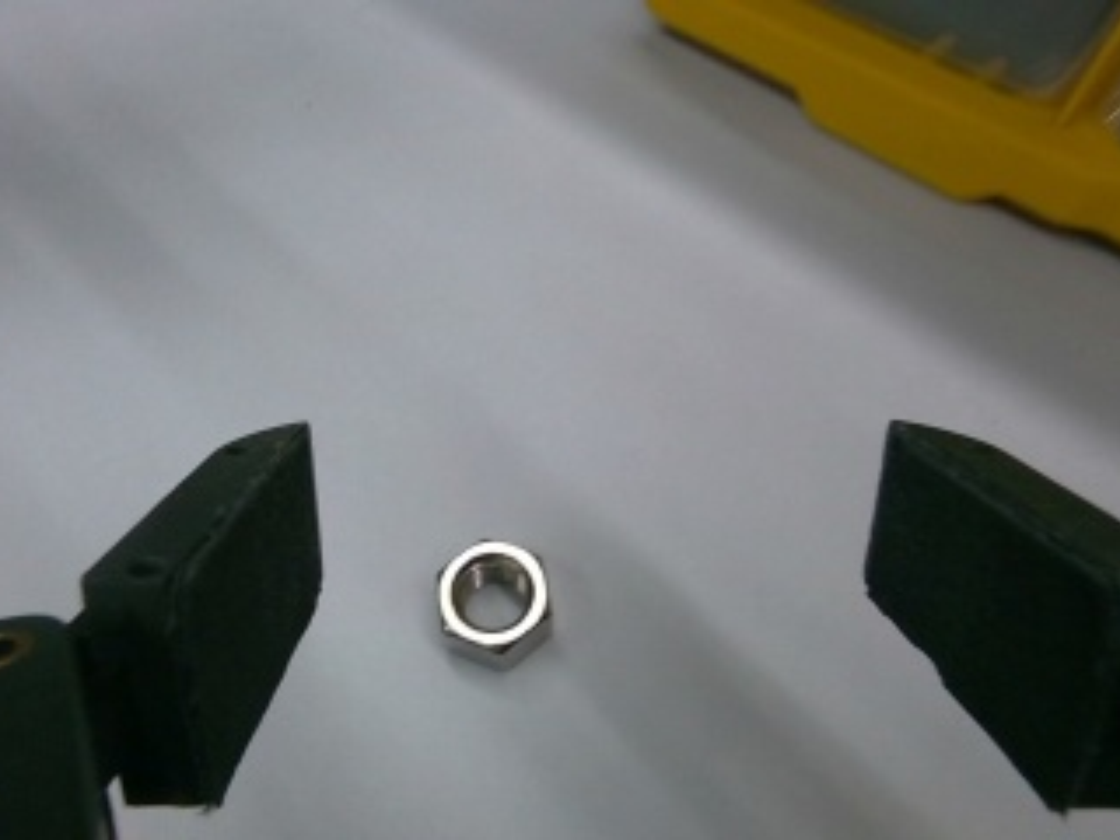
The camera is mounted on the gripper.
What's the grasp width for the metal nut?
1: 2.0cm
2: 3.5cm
1

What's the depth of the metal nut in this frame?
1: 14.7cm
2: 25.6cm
1

